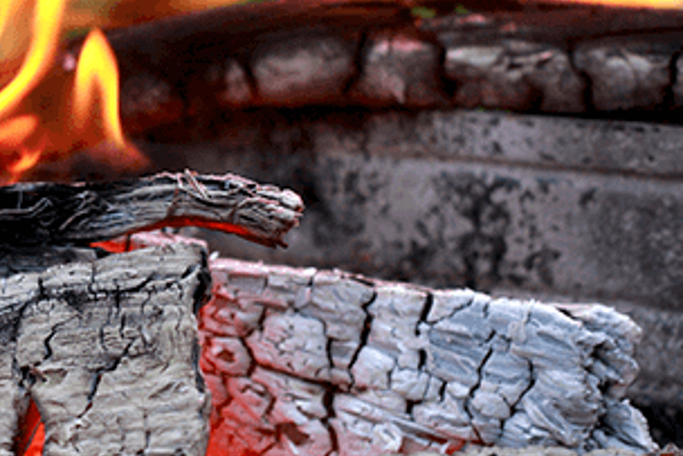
<question>The log located at (403, 371) — depth?</question>
<answer>0.566 m</answer>
